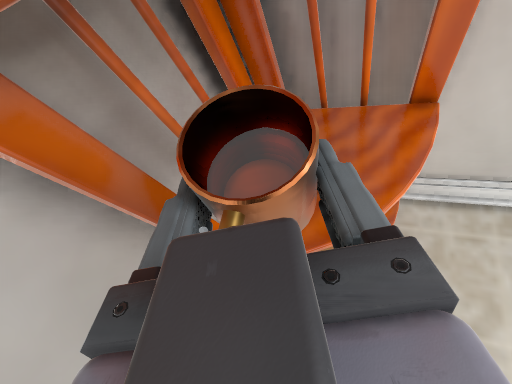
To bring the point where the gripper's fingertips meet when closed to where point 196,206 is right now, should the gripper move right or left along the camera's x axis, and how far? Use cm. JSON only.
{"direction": "left", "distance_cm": 3.1}

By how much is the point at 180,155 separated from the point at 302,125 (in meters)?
0.06

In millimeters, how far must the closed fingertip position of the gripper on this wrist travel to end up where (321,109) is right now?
289

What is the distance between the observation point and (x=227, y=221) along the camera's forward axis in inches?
4.26

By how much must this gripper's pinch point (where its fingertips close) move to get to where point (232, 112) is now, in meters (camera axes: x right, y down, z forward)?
(-0.015, -0.033, -0.014)

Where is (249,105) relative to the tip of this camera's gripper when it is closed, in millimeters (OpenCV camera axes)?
(-5, -37, -16)

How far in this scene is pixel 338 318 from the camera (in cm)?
5.8

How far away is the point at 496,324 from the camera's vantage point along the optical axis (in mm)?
525

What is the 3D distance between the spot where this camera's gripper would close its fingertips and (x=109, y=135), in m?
0.16

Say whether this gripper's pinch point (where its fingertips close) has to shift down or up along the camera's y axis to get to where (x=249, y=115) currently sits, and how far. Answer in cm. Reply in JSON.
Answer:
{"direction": "up", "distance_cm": 3.3}

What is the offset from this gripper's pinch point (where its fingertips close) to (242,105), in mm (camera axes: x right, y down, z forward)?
(-9, -36, -17)

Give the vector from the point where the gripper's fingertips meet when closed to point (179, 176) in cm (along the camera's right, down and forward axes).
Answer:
(-10.0, -0.8, 16.5)

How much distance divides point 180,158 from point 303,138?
6.8 centimetres

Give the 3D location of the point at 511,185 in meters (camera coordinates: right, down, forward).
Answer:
(0.562, -0.014, 0.549)

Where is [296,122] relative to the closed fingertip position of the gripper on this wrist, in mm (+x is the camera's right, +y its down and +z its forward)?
(21, -26, -22)

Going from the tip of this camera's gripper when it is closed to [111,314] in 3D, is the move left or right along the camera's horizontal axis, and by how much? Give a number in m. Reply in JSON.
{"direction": "left", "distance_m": 0.043}

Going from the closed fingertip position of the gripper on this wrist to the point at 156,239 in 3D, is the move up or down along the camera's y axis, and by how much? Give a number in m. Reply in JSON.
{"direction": "down", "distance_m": 0.033}

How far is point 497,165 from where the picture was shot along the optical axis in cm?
51.1

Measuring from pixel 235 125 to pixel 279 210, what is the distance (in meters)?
0.07

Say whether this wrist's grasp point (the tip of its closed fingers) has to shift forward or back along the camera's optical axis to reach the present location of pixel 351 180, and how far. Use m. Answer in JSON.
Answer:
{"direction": "back", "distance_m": 0.049}
